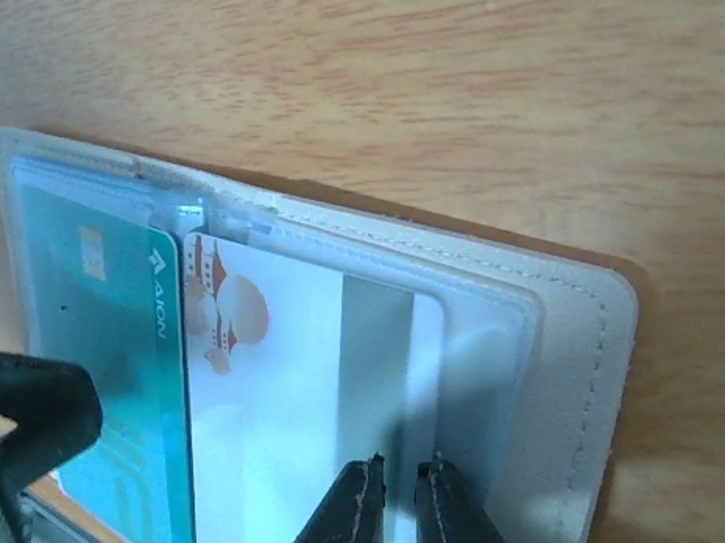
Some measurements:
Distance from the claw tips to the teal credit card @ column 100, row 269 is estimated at 8.0 cm.
